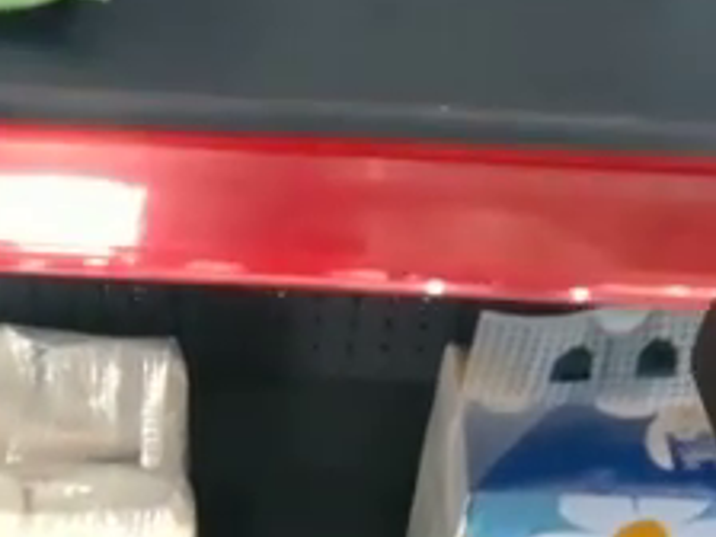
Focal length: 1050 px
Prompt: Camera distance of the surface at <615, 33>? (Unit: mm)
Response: 301 millimetres

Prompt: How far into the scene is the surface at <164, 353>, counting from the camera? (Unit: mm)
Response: 511 millimetres

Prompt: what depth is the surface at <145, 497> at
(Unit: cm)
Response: 45.8 centimetres

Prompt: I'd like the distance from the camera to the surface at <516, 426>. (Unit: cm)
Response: 45.7 centimetres

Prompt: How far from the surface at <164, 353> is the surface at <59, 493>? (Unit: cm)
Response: 9.1 centimetres

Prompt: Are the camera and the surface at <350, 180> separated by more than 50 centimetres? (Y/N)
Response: N

